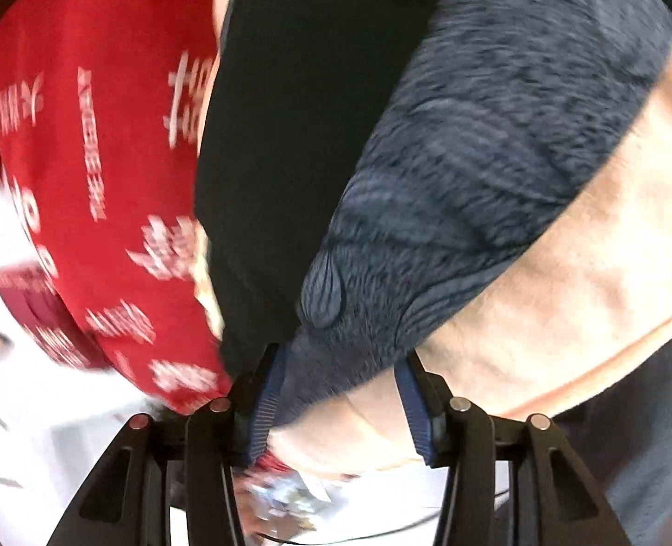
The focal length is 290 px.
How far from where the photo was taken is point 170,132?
36.4cm

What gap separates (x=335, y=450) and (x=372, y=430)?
10.6 centimetres

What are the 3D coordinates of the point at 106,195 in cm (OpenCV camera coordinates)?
(-45.8, -15.6, 41.4)

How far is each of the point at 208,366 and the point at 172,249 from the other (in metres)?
0.75

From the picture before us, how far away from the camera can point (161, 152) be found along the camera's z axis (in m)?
0.39

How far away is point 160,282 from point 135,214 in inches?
8.96

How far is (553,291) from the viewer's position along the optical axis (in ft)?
0.22

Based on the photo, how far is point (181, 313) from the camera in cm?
77.1

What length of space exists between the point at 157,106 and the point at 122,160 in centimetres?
13.1

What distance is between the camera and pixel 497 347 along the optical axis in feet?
0.30

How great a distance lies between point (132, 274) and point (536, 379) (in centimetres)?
78.8

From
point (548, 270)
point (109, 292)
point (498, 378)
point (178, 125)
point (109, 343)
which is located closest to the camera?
point (548, 270)

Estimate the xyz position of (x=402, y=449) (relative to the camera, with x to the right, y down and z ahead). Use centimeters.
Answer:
(6.0, 16.2, 21.8)

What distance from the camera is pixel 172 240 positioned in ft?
1.80

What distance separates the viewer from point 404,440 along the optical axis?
203mm

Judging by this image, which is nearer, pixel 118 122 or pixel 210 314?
pixel 118 122

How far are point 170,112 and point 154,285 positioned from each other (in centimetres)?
47.4

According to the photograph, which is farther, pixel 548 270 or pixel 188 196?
pixel 188 196

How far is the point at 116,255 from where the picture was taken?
0.54 meters

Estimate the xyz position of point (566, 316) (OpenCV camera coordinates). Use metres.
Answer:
(0.072, 0.013, 0.066)

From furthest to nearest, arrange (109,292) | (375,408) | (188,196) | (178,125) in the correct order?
(109,292) > (188,196) > (178,125) > (375,408)

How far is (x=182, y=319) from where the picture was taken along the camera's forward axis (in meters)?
0.80

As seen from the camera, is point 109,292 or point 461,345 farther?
point 109,292
